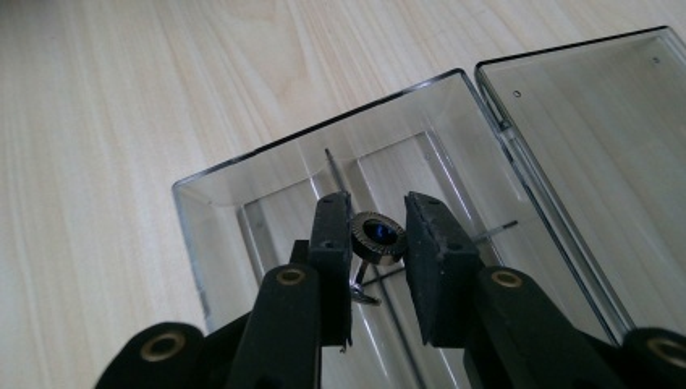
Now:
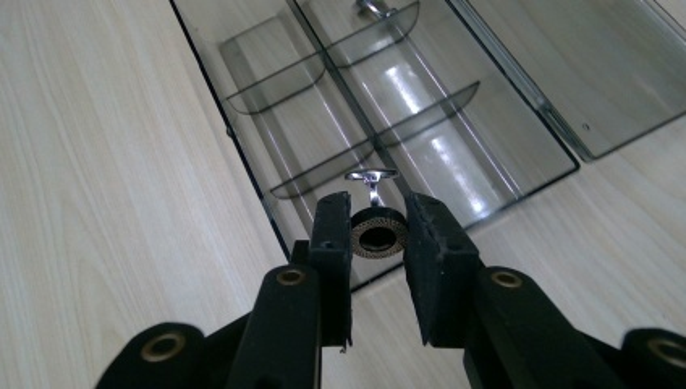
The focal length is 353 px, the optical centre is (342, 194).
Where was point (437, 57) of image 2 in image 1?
hidden
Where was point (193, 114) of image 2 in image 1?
[196, 304]
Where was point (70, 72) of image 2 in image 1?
[51, 214]
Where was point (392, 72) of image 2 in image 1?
hidden
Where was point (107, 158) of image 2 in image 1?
[82, 349]
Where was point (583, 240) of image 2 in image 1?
out of view
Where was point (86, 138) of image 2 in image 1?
[59, 315]
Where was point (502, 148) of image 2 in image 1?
out of view
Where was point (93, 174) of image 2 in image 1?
[61, 370]
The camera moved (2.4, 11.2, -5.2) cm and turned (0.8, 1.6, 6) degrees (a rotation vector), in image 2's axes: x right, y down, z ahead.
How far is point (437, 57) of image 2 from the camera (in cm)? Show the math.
Same point in image 1: hidden, so can't triangulate
Estimated depth ≈ 21.1 cm
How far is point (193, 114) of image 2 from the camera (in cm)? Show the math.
Same point in image 1: (196, 304)
Lens distortion: small
Without the rotation = (196, 304) rotated by (-0.8, -1.6, -6) degrees = (196, 326)
Parallax in y = 326 - 114 = 212 px
Pixels from centre = 326 - 194 = 132 px
Depth = (focal length · move down - pixels from centre · move ahead) / parallax = (353 · 11.2 - 132 · (-5.2)) / 212 = (3953.6 - (-686.4)) / 212 = 4640 / 212 = 21.9 cm
